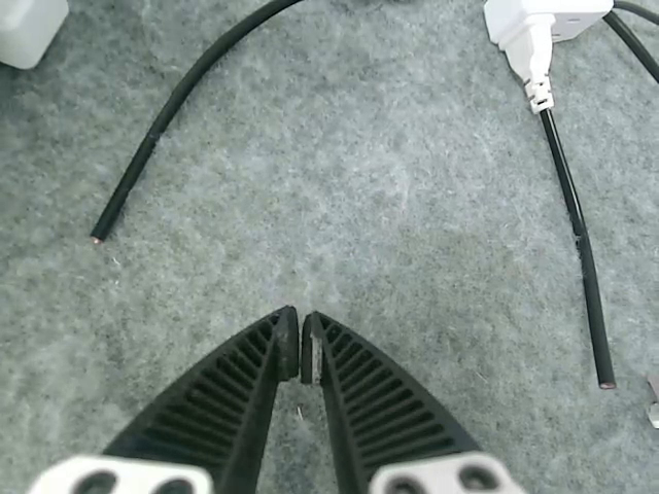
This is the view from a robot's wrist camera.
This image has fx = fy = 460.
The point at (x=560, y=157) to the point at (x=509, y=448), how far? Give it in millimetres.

Looks like 125 millimetres.

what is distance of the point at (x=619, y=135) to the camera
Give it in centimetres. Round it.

The camera is 23 centimetres from the point at (x=619, y=135).

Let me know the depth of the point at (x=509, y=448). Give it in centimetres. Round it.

Roughly 17 centimetres from the viewpoint.

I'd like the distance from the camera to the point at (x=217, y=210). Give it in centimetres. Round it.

Estimated at 16 centimetres.

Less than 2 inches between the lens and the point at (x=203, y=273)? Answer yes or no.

no

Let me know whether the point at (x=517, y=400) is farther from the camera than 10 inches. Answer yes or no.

no

